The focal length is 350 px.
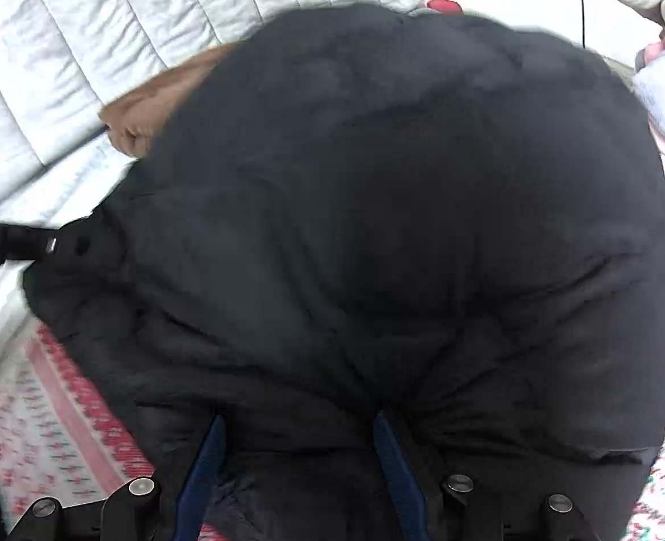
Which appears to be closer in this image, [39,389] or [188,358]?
[188,358]

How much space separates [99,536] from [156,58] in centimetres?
73.4

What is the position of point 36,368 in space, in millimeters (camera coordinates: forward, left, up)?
(188, 223, -65)

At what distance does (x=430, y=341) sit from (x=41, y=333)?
290mm

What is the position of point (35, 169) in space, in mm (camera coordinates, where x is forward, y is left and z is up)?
(423, 495, 199)

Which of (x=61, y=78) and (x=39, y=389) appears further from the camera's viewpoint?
(x=61, y=78)

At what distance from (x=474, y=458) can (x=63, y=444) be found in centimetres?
22.1

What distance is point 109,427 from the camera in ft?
0.515

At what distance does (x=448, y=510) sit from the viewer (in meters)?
0.066

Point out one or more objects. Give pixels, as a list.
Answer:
- white quilted cover (101, 29)
- jacket (387, 241)

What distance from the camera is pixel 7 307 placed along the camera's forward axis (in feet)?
0.951

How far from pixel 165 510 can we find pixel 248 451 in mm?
57

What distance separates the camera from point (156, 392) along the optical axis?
117 mm

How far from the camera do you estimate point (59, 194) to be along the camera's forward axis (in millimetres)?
434

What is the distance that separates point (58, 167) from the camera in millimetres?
461

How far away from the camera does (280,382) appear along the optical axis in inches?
4.65

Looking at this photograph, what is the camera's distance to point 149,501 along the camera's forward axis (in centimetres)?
5.9

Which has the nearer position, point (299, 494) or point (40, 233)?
point (299, 494)
